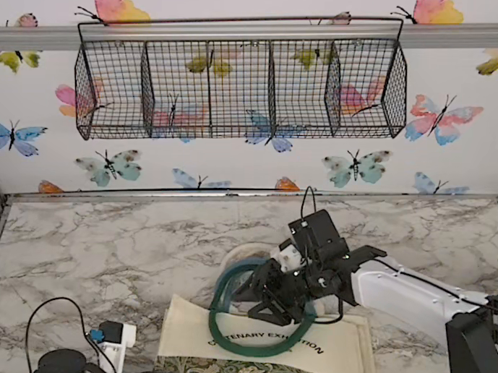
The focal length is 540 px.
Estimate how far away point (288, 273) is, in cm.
86.2
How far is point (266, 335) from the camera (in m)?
0.92
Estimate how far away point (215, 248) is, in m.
1.15
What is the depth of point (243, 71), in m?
0.99
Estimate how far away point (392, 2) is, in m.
0.94
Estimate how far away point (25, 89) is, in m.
1.05
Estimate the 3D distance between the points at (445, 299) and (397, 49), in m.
0.52
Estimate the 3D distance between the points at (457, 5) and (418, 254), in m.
0.47
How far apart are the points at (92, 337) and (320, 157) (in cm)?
68.9
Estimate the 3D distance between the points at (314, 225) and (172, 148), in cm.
50.2
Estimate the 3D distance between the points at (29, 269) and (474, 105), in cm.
96.0
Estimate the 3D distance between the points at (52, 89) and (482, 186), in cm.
96.3
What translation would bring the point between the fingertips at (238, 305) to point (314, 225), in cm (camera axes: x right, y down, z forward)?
10.8, -13.0, -14.8
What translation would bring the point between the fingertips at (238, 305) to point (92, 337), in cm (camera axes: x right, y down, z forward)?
-20.2, 2.5, -19.0
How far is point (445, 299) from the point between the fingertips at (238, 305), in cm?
40.7
